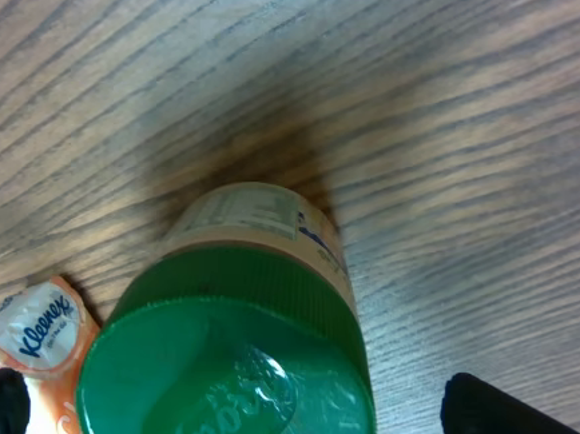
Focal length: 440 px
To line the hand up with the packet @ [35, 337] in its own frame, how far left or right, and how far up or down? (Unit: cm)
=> left by 7.3 cm and down by 2.7 cm
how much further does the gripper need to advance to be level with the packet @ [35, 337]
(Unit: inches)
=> 2.1 in
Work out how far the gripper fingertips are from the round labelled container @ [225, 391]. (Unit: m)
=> 0.008 m
